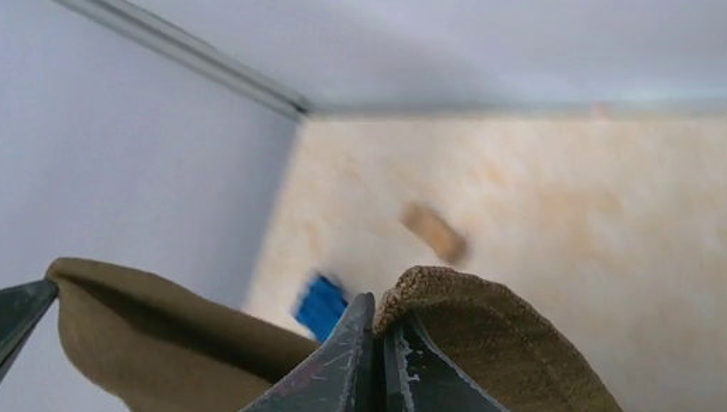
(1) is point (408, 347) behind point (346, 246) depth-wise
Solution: no
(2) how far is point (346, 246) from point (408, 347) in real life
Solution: Close to 23.8 inches.
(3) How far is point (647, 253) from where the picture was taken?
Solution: Point (647, 253) sits about 17.9 inches away.
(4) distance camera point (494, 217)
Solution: 22.4 inches.
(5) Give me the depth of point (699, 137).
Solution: 17.9 inches or so.
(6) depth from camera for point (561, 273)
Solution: It's 19.8 inches away.
